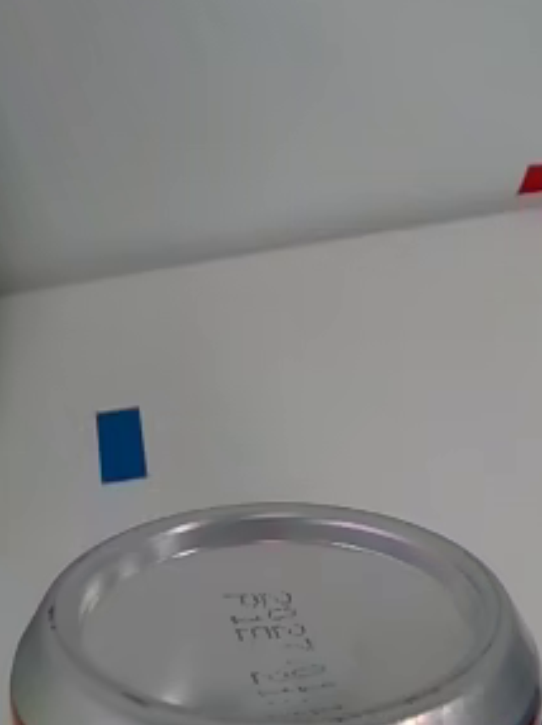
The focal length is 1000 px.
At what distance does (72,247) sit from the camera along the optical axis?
1.573 ft

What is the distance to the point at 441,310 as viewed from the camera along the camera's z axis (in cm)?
46.9

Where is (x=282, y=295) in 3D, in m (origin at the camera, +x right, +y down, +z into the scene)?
(0.005, -0.031, 0.476)

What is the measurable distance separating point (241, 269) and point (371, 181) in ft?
0.25

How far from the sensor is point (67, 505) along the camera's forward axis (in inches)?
15.71

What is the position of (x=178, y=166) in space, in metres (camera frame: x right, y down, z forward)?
(-0.042, -0.089, 0.457)

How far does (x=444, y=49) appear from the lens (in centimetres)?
44.1

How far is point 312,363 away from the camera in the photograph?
448mm

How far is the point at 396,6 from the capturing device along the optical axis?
1.382ft

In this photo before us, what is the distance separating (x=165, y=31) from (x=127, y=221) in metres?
0.10

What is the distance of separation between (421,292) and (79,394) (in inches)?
6.58

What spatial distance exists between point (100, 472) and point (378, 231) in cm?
19.3

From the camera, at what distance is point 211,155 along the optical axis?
458 millimetres

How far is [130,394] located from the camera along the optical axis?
0.44m

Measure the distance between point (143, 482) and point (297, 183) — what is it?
166mm

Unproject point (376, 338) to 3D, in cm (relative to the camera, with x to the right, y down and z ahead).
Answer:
(4.8, -1.1, 45.8)

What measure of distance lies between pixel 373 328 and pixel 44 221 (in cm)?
16.0

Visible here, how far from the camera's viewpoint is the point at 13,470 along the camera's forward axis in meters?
0.41
